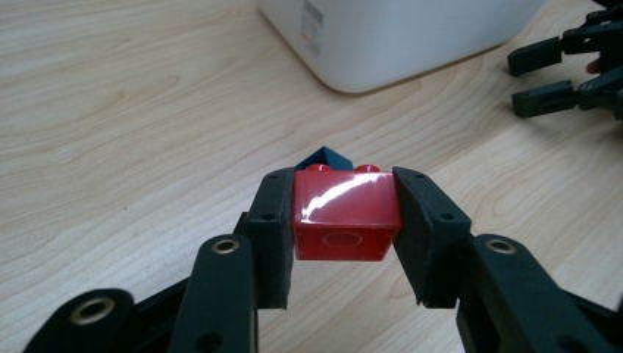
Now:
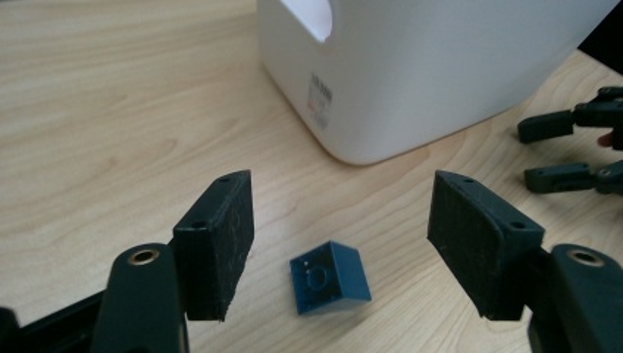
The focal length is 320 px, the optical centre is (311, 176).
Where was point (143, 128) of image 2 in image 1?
[147, 66]
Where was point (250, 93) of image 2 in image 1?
[247, 35]
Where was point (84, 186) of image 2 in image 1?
[96, 114]
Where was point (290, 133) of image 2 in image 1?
[286, 68]
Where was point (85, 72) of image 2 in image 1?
[90, 19]
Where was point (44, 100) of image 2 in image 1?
[53, 43]
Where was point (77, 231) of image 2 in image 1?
[92, 151]
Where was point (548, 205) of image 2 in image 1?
[536, 129]
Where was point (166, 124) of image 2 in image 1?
[169, 62]
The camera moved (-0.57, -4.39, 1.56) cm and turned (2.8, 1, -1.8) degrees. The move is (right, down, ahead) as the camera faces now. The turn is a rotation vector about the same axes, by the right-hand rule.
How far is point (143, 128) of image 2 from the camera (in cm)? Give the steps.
Match in image 1: (147, 66)
Lens distortion: small
With the camera's turn undone = (147, 66) rotated by (-2.8, -1, 1.8) degrees = (146, 77)
Disparity in y = 77 - 128 = -51 px
Pixels from centre = 77 - 176 = -99 px
Depth = (focal length · move down - pixels from centre · move ahead) / disparity = (320 · (-4.39) - (-99) · 1.56) / (-51) = (-1404.8 - (-154.44)) / (-51) = -1250.36 / (-51) = 24.5 cm
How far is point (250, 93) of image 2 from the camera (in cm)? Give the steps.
Match in image 1: (247, 35)
Lens distortion: small
With the camera's turn undone = (247, 35) rotated by (-2.8, -1, 1.8) degrees = (247, 51)
Disparity in y = 51 - 93 = -42 px
Pixels from centre = 51 - 176 = -125 px
Depth = (focal length · move down - pixels from centre · move ahead) / disparity = (320 · (-4.39) - (-125) · 1.56) / (-42) = (-1404.8 - (-195)) / (-42) = -1209.8 / (-42) = 28.8 cm
